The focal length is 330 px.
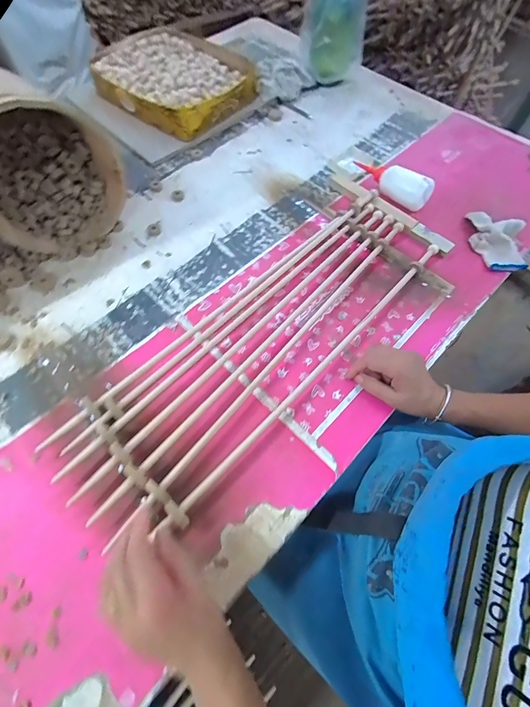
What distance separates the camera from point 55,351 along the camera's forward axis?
51.1cm

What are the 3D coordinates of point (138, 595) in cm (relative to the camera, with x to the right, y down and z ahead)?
(-10.7, 20.6, 27.8)

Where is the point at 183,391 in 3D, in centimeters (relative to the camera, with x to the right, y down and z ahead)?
(-12.6, 5.8, 50.2)

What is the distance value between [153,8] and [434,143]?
2193 millimetres

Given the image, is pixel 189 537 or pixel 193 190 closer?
pixel 189 537

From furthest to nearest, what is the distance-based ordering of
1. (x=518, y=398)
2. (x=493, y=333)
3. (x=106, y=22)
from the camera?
(x=106, y=22), (x=493, y=333), (x=518, y=398)

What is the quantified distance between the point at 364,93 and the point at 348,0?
18.2 centimetres

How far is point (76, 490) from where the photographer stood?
0.409 metres

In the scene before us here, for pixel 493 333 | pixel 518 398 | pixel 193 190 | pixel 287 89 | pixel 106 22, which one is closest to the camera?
pixel 518 398

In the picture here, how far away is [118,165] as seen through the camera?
57.3 centimetres

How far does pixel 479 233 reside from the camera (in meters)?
0.617

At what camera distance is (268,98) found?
0.829 m

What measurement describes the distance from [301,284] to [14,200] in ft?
1.688

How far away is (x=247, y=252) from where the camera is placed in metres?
0.618

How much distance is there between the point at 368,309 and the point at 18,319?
0.593 meters

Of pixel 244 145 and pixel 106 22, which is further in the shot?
pixel 106 22

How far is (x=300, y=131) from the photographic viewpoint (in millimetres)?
796

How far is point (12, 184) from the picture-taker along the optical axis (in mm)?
558

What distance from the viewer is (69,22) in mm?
1619

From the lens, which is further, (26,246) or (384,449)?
(26,246)

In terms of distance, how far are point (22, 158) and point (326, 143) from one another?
0.620 m

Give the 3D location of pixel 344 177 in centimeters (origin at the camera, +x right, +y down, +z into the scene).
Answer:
(17.3, -38.0, 70.6)

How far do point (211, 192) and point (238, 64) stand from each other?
0.396 metres
